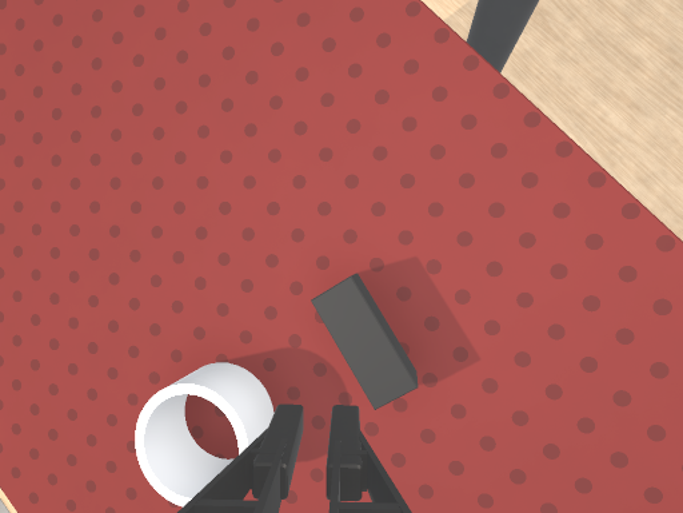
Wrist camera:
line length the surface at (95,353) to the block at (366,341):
26.1 cm
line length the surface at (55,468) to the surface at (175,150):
32.4 cm
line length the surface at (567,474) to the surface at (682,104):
117.0 cm
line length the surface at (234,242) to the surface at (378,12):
21.5 cm
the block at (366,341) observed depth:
23.8 cm
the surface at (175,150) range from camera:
30.1 cm
